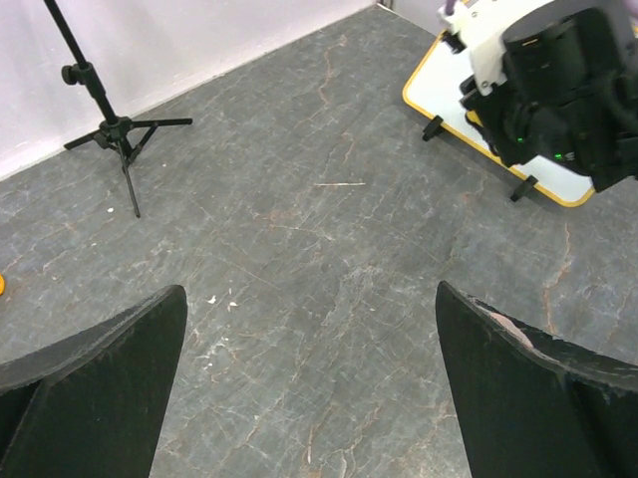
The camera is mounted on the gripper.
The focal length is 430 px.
Input: What's the 3D distance the point at [538, 366] to the point at [75, 284]? I need it in cm. Reply in plain English.
Output: The distance is about 54.1 cm.
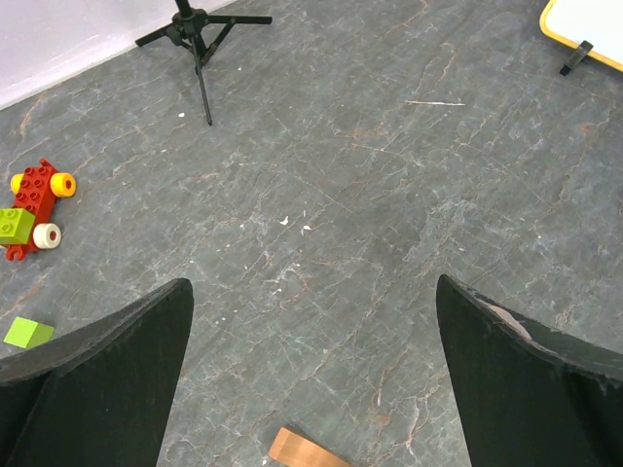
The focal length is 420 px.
Input: What's the 3D distance the point at [317, 401] to the point at [121, 123]? I need it in cm. Reply in plain English.
Output: The distance is about 40.6 cm.
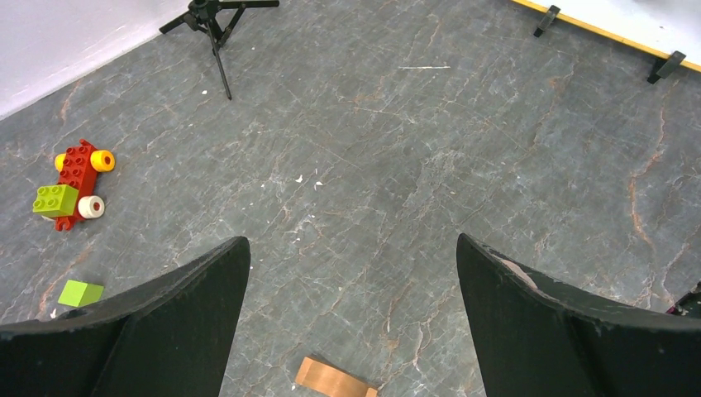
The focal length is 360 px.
Input: What's the 3D distance the point at [531, 282] to the point at [127, 356]? I need it in cm. Reply in plain English.
Output: The distance is about 9.5 cm.
